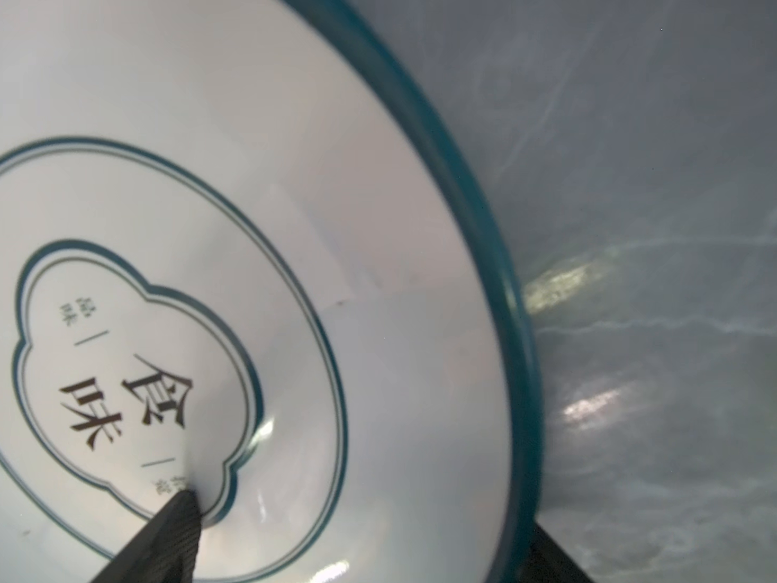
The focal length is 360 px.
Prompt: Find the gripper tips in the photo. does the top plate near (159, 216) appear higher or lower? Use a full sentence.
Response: The top plate near (159, 216) is higher in the photo.

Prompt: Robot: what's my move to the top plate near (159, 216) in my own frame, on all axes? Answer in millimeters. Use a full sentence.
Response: The move that takes the tool tip to the top plate near (159, 216), in its own frame, is 39mm left, 69mm up and 15mm forward.

